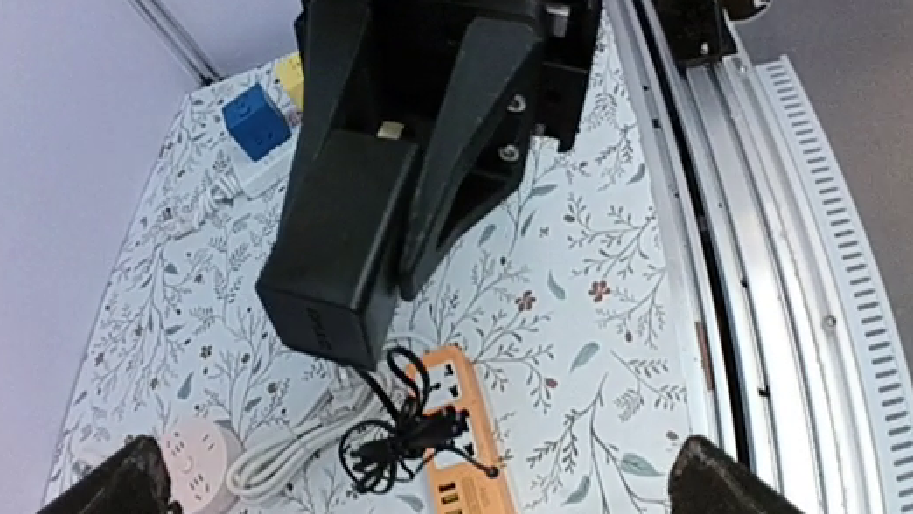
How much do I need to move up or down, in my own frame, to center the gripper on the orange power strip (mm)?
down by 280 mm
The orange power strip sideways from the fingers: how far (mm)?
right by 40 mm
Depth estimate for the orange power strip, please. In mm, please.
368 mm
